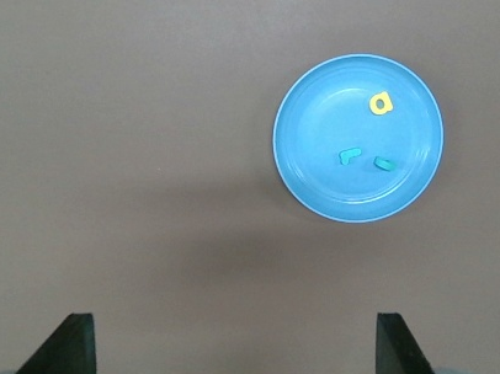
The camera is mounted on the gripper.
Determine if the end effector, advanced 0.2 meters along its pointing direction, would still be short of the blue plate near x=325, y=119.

Yep

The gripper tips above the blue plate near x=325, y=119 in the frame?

Nope

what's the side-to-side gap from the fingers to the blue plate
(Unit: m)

Right by 0.078 meters

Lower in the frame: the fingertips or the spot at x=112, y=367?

The spot at x=112, y=367

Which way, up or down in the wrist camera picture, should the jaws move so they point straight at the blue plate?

Up

